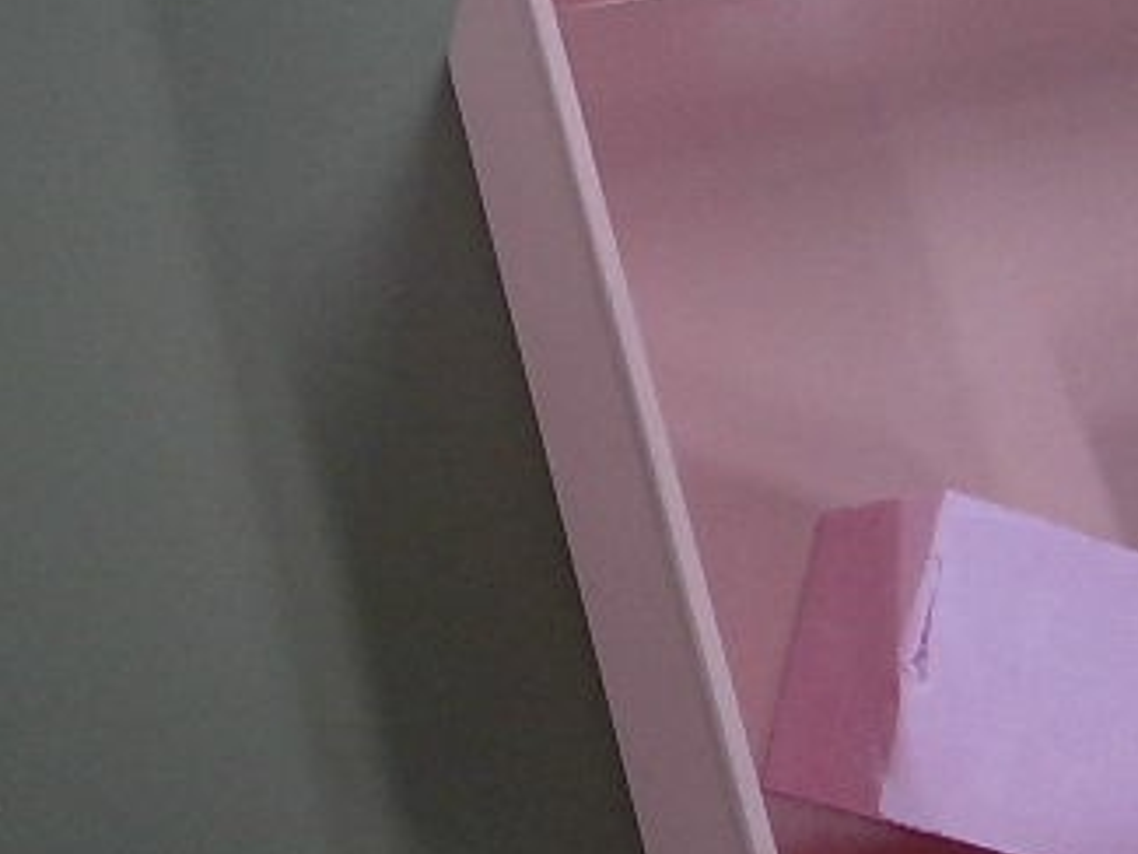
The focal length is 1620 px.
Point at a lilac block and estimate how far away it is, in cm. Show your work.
Location: (992, 687)
Edge pixels: (962, 837), (1045, 523)
Size in the image = sqrt((1045 - 962)**2 + (837 - 523)**2) = 325 px
Physical size ~ 6.4 cm
Distance from the camera = focal length * physical size / size in the image = 1620 * 6.4 / 325 = 31.9 cm
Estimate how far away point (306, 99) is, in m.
0.377
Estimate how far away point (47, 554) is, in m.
0.346
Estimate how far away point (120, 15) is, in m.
0.374
